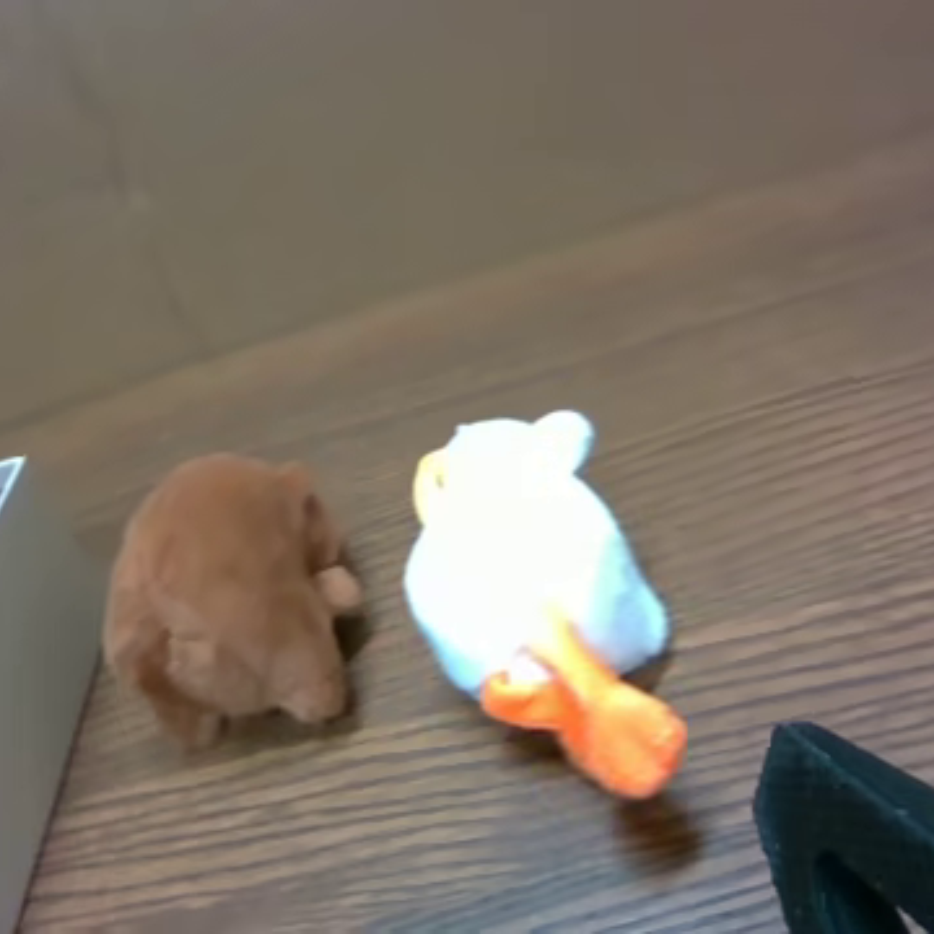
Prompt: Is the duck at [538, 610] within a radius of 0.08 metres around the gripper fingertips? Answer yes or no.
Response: No.

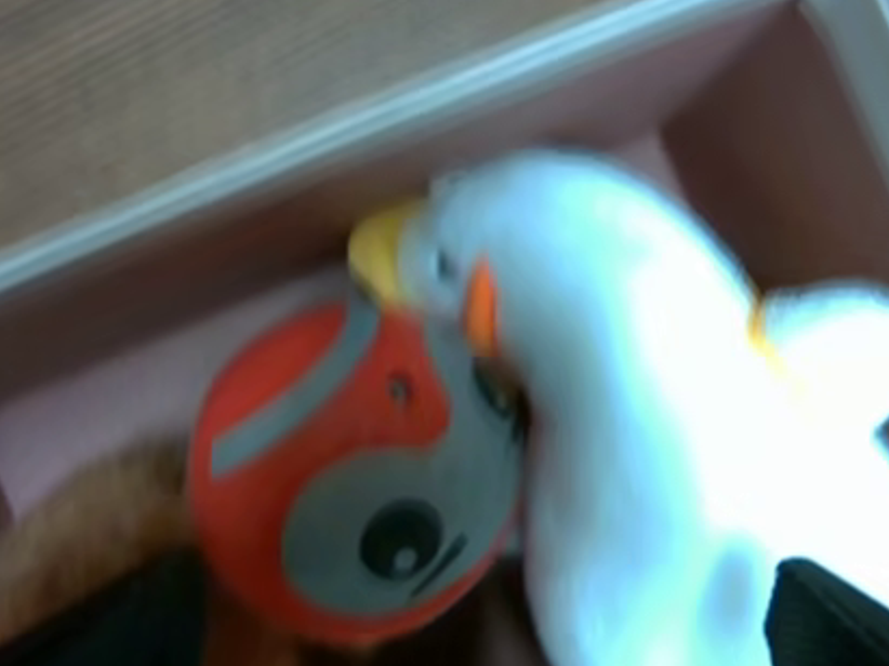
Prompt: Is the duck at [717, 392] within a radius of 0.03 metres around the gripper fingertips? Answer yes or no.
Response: No.

